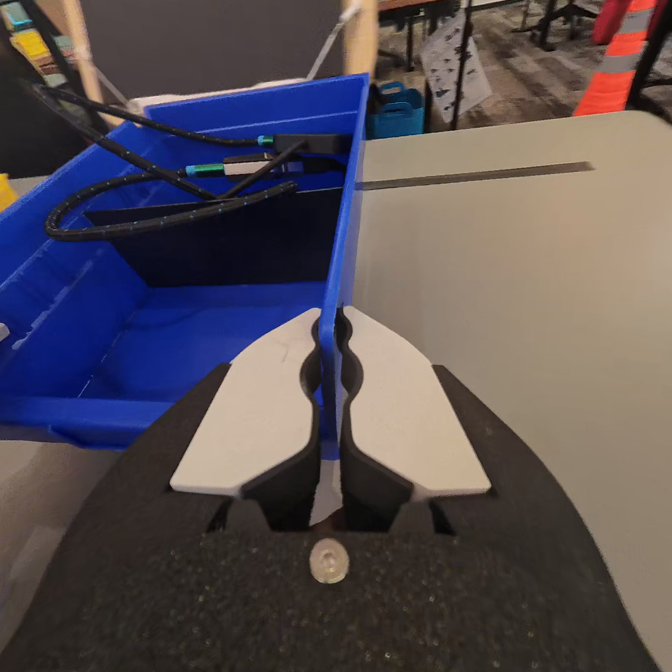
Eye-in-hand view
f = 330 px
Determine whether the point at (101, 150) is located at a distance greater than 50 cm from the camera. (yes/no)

no

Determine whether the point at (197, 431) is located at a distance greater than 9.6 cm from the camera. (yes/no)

no

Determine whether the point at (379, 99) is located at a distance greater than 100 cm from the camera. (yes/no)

yes

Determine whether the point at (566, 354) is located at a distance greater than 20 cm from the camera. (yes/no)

yes

